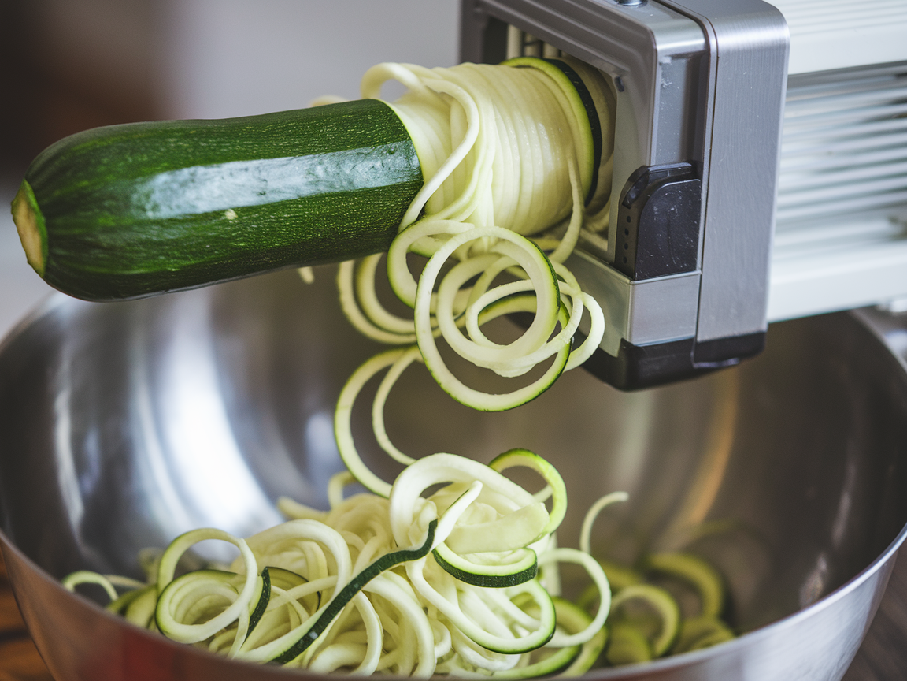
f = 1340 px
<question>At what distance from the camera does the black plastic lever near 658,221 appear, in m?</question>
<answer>~0.437 m</answer>
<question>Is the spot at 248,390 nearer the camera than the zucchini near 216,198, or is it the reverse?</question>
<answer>the zucchini near 216,198</answer>
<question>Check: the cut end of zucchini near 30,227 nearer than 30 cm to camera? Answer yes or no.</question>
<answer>no</answer>
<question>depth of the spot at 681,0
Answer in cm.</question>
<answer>~44.4 cm</answer>
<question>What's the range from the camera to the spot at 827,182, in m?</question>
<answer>~0.501 m</answer>
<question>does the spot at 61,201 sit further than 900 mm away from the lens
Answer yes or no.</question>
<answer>no</answer>
